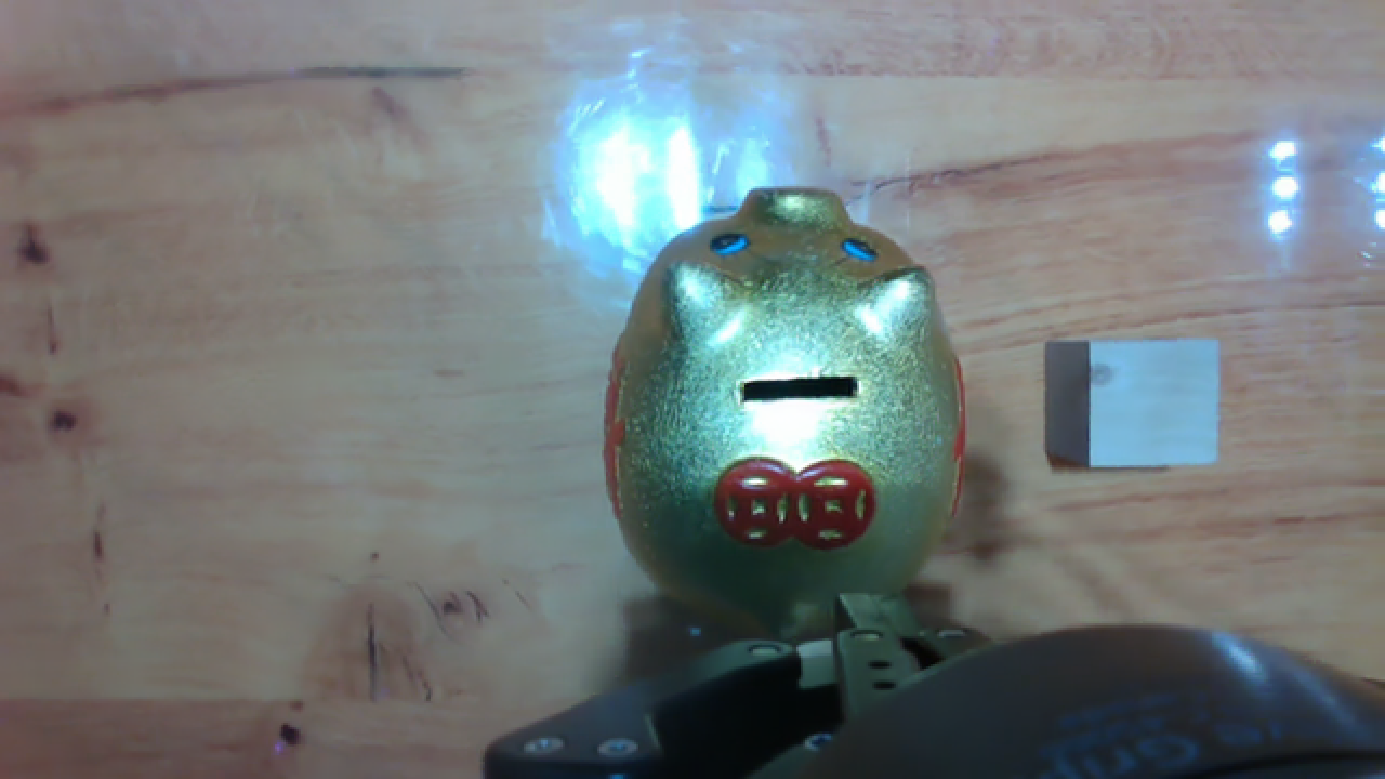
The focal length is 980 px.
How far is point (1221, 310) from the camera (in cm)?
42.6
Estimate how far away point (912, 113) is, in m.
0.417
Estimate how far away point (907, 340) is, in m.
0.315
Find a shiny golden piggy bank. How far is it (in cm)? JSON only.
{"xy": [786, 429], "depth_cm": 30.4}
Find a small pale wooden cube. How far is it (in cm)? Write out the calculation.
Location: (1132, 390)
Endpoints: (1132, 340), (1132, 466)
Size in the image = 466 − 340 = 126 px
Actual size ≈ 4.8 cm
Depth = focal length × actual size / size in the image = 980 × 4.8 / 126 = 37.3 cm
